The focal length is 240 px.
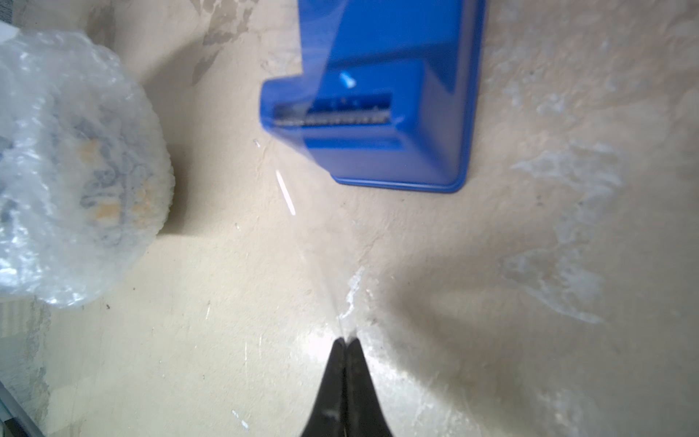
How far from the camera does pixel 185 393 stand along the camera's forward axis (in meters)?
0.19

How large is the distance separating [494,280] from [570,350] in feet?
0.10

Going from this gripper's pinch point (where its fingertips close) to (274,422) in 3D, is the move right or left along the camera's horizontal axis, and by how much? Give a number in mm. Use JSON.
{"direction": "left", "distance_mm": 43}

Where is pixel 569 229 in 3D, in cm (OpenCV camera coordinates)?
(8.2, 0.4, 9.0)

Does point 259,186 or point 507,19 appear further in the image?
point 259,186

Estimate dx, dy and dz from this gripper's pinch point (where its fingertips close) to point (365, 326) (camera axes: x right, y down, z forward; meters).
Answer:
(0.010, 0.001, 0.029)

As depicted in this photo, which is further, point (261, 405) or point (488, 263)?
point (261, 405)

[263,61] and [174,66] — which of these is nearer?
[263,61]

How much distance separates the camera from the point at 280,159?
0.15 meters

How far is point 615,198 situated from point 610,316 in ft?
0.12

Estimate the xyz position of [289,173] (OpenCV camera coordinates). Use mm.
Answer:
(-33, -24, 147)

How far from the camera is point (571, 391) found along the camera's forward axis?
0.09 meters

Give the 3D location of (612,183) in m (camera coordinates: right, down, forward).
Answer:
(0.092, -0.011, 0.085)

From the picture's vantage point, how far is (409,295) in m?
0.12

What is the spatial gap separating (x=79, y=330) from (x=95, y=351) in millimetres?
43

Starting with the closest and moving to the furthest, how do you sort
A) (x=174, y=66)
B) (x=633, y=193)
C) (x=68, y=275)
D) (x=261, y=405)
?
(x=633, y=193) → (x=68, y=275) → (x=261, y=405) → (x=174, y=66)

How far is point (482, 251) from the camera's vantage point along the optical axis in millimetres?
102

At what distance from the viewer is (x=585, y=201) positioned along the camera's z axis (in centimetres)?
8.8

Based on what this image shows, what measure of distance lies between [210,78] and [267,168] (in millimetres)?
90

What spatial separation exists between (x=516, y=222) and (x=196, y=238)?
0.659 feet

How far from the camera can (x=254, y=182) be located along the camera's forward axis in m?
0.16

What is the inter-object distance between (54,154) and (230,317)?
0.388 feet

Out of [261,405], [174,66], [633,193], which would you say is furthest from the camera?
[174,66]

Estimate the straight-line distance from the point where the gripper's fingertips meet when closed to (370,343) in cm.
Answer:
3.1

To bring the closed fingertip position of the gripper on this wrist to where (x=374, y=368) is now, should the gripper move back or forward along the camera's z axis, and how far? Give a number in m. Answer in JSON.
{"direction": "forward", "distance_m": 0.026}

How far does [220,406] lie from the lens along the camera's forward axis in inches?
6.63

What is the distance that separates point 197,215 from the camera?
0.608ft
